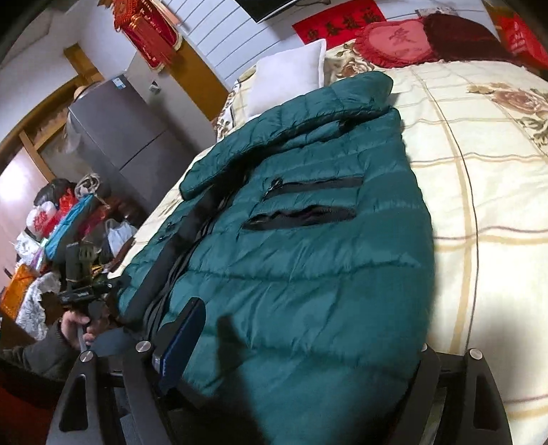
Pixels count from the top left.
<question>At what distance from the camera does the grey fridge near column 120, row 131 appear?
A. 0.666 meters
B. 1.185 meters</question>
<answer>B</answer>
<question>Tell me the distance from the viewpoint to the spot at pixel column 92, row 189.
A. 0.655 meters
B. 0.263 meters
C. 0.415 meters
D. 1.033 meters</question>
<answer>D</answer>
<question>The spot at pixel column 325, row 61 and the spot at pixel column 149, row 308: which one is nearer to the camera?
A. the spot at pixel column 149, row 308
B. the spot at pixel column 325, row 61</question>
<answer>A</answer>
<question>So which is further, the spot at pixel column 319, row 175 or the spot at pixel column 424, row 97?
A. the spot at pixel column 424, row 97
B. the spot at pixel column 319, row 175</question>
<answer>A</answer>
